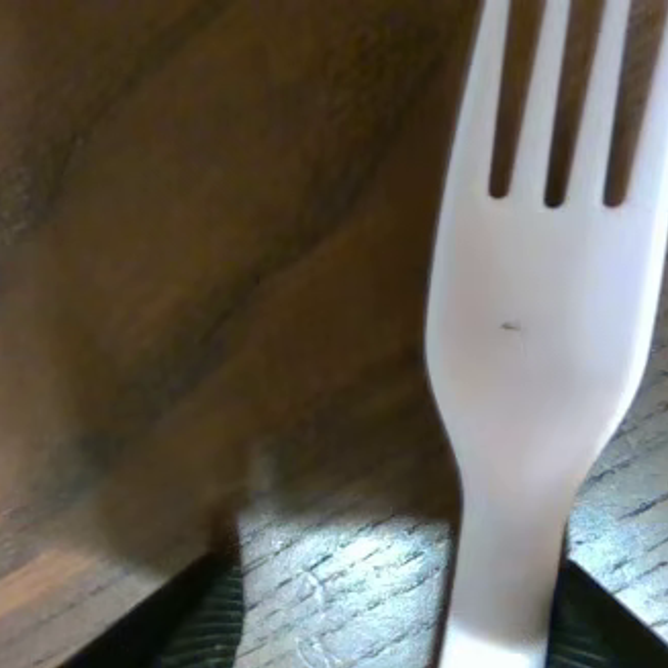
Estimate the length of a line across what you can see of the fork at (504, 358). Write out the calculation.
Actual size ≈ 2.7 cm
Edges: (426, 347), (640, 379)
Apparent size = √((640 - 426)² + (379 - 347)²) = 216 px
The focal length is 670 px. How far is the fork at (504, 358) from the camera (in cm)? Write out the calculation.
Depth = focal length × actual size / apparent size = 670 × 2.7 / 216 = 8.4 cm
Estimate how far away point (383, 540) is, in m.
0.09
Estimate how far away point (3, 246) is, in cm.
8.0
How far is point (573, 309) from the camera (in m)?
0.08
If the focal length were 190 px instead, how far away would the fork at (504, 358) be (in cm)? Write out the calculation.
Depth = focal length × actual size / apparent size = 190 × 2.7 / 216 = 2.4 cm
